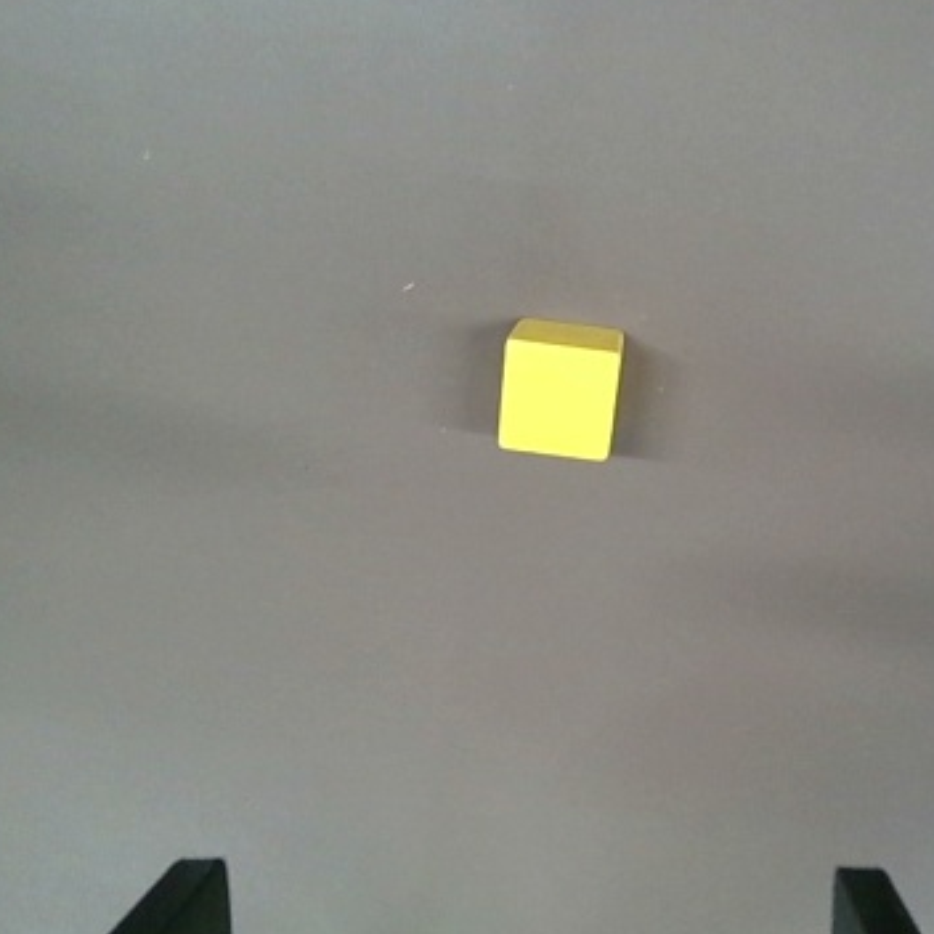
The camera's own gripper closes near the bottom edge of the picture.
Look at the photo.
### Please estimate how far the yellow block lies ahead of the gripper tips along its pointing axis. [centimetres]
The along-axis distance from the fingertips to the yellow block works out to 29.3cm.

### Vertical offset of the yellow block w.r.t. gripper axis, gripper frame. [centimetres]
The up/down offset of the yellow block from the tool axis, in the gripper's frame, is 9.2cm up.

